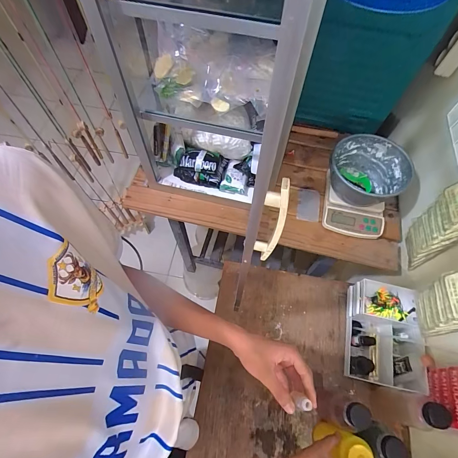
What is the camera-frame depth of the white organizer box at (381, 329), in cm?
67.0
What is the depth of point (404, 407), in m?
0.55
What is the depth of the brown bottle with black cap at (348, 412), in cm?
57.0
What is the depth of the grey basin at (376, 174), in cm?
73.2
